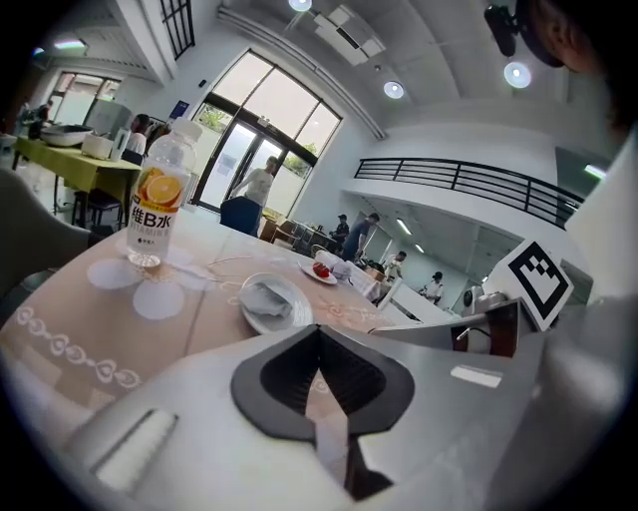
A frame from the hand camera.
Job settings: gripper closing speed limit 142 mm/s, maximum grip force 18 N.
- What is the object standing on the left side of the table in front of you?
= A plastic drink bottle
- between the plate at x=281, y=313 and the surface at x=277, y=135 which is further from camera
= surface at x=277, y=135
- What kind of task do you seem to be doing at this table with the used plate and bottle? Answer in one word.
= Cleaning
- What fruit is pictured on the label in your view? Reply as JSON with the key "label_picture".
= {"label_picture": "orange"}
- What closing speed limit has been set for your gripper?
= 142 mm/s
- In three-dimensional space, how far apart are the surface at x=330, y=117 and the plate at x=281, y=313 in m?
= 5.52
